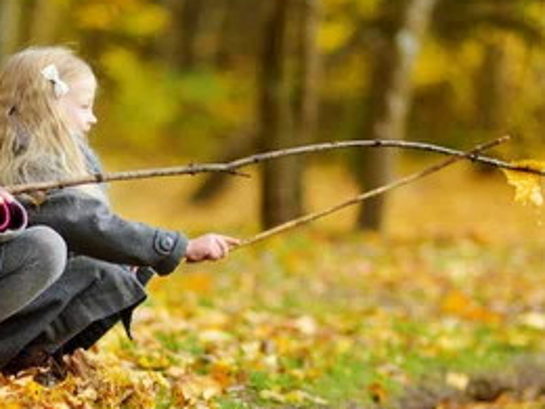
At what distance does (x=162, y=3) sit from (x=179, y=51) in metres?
6.52

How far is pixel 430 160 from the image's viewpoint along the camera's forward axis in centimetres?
5946

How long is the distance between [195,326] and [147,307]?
5.73 ft

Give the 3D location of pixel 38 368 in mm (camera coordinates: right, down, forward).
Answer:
(-879, 615, 13837)

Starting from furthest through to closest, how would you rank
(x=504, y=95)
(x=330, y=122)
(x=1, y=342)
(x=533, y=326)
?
(x=330, y=122) → (x=504, y=95) → (x=533, y=326) → (x=1, y=342)

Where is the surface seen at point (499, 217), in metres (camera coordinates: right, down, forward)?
(3.10, 0.17, 50.25)

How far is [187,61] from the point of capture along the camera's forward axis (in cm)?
7513

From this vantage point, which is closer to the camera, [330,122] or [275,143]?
[275,143]

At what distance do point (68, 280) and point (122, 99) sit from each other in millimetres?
55851

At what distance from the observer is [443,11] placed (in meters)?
40.9

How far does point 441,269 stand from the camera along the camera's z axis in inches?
1144

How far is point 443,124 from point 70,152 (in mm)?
50462

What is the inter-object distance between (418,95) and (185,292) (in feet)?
137

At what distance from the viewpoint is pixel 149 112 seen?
224 ft

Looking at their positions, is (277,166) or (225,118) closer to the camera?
(277,166)

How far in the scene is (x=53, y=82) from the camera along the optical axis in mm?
13940

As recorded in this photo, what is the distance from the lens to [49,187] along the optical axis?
1324 centimetres

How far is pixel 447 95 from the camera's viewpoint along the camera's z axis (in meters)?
65.1

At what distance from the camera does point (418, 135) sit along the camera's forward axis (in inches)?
2474

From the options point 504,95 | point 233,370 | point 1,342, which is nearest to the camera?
point 1,342

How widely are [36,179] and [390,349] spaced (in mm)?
6314

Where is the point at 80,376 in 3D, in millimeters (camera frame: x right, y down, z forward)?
(-729, 653, 13987)

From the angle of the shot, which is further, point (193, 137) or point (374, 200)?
point (193, 137)
